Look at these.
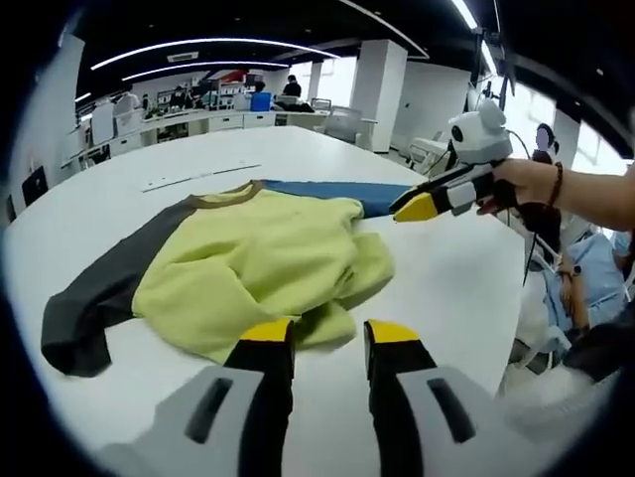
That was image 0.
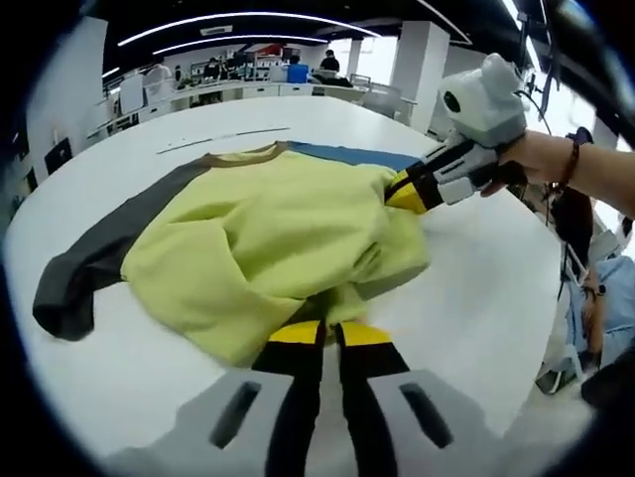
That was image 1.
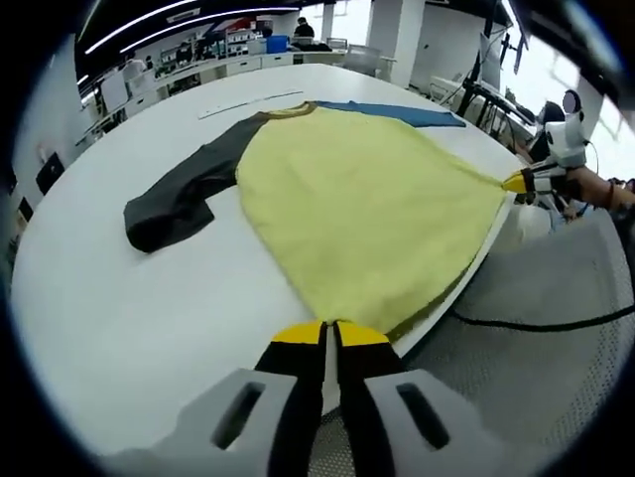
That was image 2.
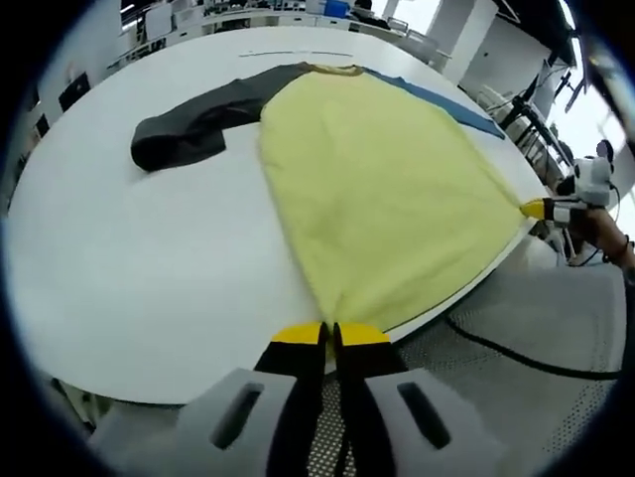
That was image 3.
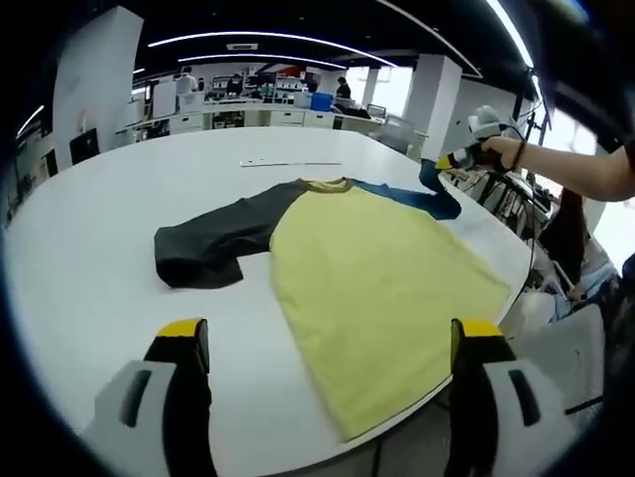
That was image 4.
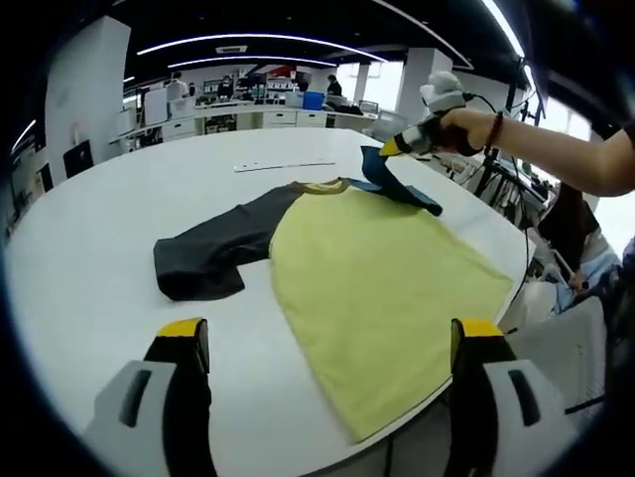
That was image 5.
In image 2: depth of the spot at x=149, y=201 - 7 inches
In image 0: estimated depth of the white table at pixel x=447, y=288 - 9 inches
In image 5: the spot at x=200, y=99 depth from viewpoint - 144 inches
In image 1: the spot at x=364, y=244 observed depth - 5 inches
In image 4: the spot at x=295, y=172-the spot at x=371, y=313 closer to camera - The spot at x=371, y=313
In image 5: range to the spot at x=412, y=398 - 5 inches
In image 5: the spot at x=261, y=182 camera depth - 18 inches
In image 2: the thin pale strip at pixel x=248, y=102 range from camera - 17 inches
